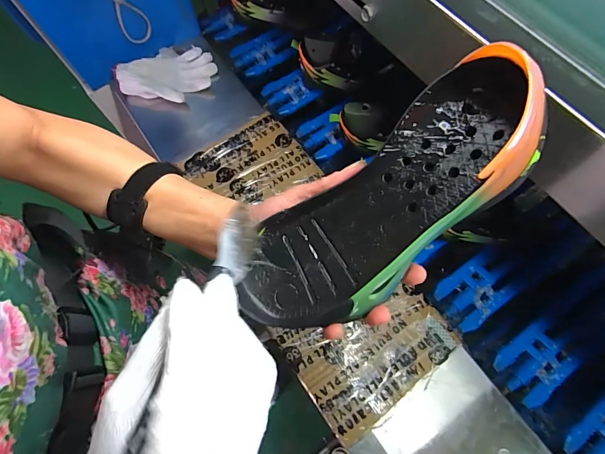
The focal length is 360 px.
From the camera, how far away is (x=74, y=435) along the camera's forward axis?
0.267 metres

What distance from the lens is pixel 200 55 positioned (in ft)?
2.530

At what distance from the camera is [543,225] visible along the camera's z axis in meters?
0.703

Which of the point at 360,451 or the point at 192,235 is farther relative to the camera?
the point at 360,451

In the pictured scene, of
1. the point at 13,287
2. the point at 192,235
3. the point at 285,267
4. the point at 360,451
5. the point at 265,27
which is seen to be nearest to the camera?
the point at 13,287

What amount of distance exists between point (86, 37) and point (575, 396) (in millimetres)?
1233

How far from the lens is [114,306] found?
13.04 inches

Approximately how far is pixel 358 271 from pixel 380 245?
0.024m

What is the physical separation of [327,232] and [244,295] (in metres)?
0.078

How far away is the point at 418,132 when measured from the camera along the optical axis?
0.236m

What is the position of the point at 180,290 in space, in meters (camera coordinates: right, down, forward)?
(-0.070, 0.036, 0.205)

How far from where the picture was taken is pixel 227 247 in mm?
256

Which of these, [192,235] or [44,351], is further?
[192,235]

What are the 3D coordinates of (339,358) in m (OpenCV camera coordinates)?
(0.058, 0.205, 0.558)

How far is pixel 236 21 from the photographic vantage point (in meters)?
0.870

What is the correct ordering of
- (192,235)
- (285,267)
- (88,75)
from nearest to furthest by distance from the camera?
(285,267) < (192,235) < (88,75)

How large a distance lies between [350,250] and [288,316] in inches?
2.57

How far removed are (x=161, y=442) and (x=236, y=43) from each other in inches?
34.61

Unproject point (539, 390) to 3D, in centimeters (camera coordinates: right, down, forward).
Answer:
(37.7, 26.0, 56.8)

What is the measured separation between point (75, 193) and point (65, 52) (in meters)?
0.536

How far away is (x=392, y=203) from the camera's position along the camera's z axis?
9.41 inches

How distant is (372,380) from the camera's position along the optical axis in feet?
1.782
